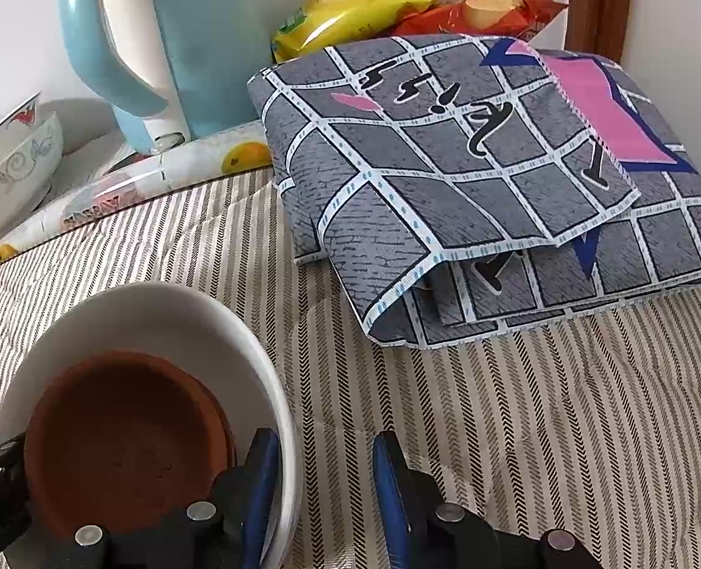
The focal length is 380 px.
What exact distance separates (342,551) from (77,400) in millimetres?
109

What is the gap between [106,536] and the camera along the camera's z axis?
53 millimetres

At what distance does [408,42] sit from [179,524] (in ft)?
0.783

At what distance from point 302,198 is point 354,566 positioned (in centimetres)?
14.5

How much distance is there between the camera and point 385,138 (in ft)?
0.513

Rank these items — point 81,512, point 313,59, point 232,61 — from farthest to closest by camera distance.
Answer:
point 232,61, point 313,59, point 81,512

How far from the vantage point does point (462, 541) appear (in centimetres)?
5.9

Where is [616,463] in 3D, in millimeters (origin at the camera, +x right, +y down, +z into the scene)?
(116, 69, 116)

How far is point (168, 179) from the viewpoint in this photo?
0.742ft

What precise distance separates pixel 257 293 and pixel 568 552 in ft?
0.548

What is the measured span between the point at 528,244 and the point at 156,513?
167 millimetres

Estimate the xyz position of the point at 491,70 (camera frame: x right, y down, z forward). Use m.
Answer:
(0.080, -0.124, 0.178)

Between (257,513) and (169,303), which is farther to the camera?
(169,303)

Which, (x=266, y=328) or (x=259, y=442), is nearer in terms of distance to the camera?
(x=259, y=442)

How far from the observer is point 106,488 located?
0.300ft

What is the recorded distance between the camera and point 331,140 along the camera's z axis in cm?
14.3

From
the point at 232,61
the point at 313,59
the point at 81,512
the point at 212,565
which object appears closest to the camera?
the point at 212,565

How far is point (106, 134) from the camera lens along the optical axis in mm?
354

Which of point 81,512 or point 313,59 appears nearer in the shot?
point 81,512

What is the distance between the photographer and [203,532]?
61 mm

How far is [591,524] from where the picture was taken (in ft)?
0.339

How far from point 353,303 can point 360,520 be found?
79 mm

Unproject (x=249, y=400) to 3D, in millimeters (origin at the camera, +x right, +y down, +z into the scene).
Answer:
(-32, 37, 113)
